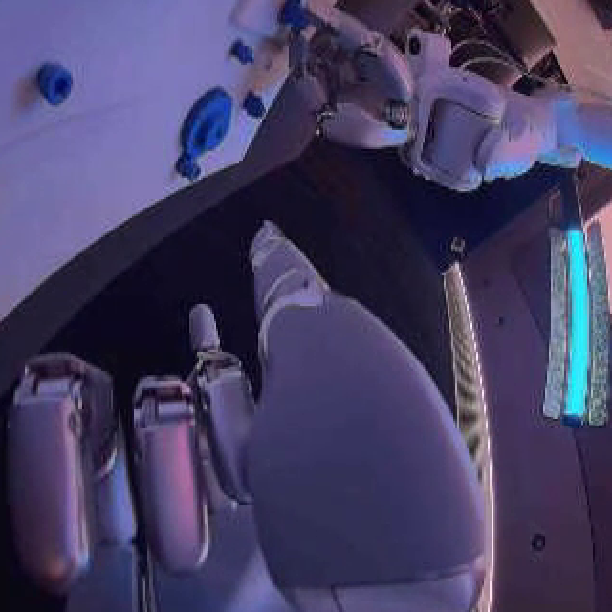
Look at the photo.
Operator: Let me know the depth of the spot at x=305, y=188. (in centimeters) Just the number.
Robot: 137.6
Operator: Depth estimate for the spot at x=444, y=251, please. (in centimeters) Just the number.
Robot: 232.3
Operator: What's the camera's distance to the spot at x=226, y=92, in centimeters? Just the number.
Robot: 21.1
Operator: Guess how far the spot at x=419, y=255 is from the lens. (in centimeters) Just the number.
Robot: 220.9
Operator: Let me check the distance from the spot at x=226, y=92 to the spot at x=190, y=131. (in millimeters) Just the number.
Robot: 48
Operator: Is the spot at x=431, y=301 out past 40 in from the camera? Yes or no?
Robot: Yes.
